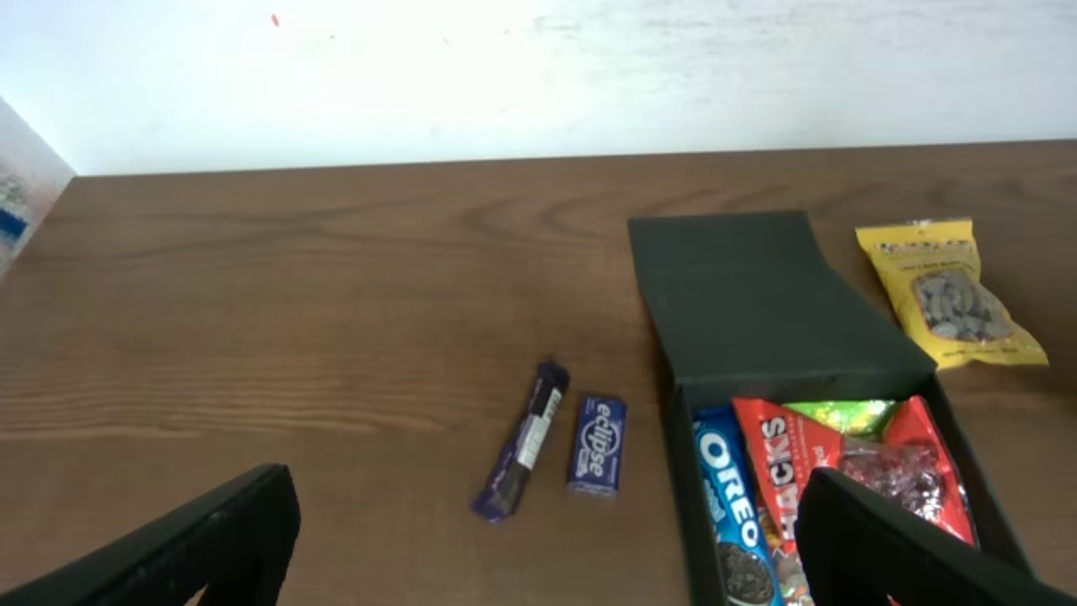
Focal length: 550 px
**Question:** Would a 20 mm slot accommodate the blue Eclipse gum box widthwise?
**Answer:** No.

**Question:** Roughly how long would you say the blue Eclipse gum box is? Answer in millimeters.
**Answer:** 82

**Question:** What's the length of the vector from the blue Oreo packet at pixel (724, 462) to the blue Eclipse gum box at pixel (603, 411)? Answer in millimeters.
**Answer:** 104

